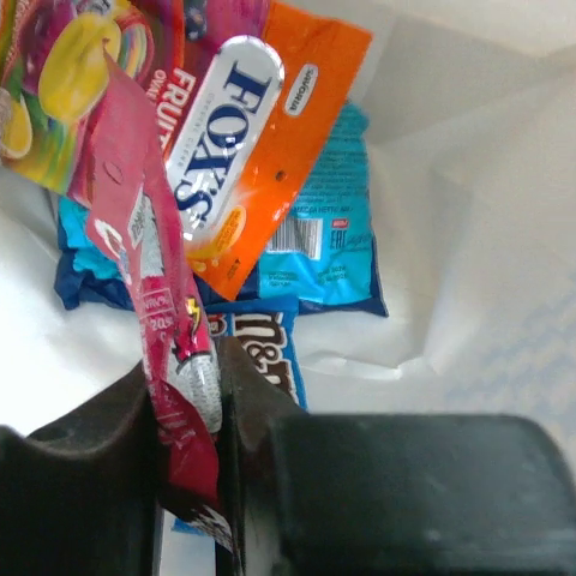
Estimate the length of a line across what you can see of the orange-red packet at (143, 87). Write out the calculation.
Actual size: about 15.7 cm
Edge pixels: (4, 18), (309, 171)
Apparent size = sqrt((309 - 4)^2 + (171 - 18)^2) = 341 px
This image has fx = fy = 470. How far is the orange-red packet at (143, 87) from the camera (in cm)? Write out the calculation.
Depth = focal length * actual size / apparent size = 470 * 15.7 / 341 = 21.6 cm
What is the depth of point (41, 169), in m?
0.23
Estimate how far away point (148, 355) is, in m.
0.09
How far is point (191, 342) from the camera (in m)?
0.09
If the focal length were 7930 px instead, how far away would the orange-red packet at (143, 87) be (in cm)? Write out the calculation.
Depth = focal length * actual size / apparent size = 7930 * 15.7 / 341 = 365.1 cm
